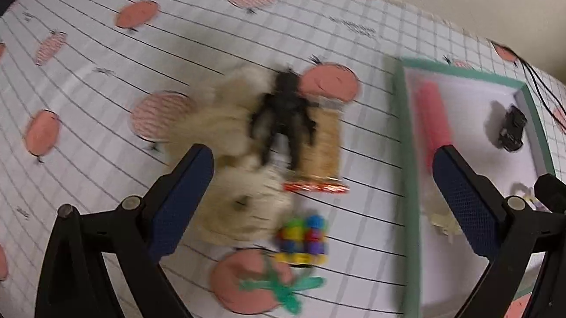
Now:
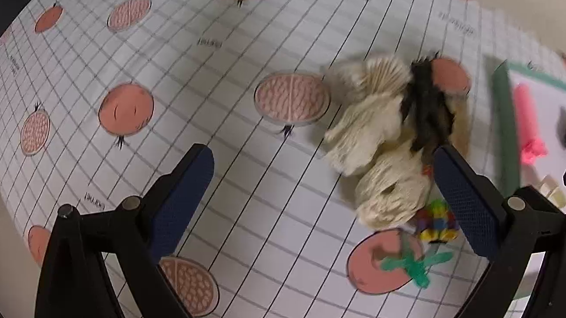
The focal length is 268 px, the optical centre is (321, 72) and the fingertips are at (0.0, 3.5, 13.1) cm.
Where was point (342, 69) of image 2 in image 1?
[205, 85]
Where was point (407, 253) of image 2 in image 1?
[272, 274]
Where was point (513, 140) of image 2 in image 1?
[411, 146]
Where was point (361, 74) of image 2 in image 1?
[216, 88]
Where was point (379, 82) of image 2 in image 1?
[230, 95]
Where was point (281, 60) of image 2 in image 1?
[158, 81]
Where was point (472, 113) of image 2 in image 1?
[359, 120]
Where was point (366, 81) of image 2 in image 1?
[218, 95]
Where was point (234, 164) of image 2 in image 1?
[112, 179]
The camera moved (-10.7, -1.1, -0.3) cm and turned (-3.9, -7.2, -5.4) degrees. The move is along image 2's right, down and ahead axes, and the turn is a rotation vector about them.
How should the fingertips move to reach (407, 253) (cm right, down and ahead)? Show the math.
Match in image 1: (272, 274)
Lens distortion: too large to triangulate
Depth ≈ 18.9 cm
Right of the camera ≈ 7.7 cm
Down from the camera ≈ 16.1 cm
From the fingertips = (right, down, depth) − fingertips = (7.7, 16.1, 18.9) − (0.0, 3.5, 13.1) = (7.7, 12.6, 5.8) cm
Would closing now pinch that exact spot? no
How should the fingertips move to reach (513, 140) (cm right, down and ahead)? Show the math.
Match in image 1: (411, 146)
Lens distortion: too large to triangulate
Depth ≈ 23.8 cm
Right of the camera ≈ 21.8 cm
Down from the camera ≈ 7.7 cm
From the fingertips = (right, down, depth) − fingertips = (21.8, 7.7, 23.8) − (0.0, 3.5, 13.1) = (21.8, 4.2, 10.7) cm
Would closing now pinch that exact spot? no
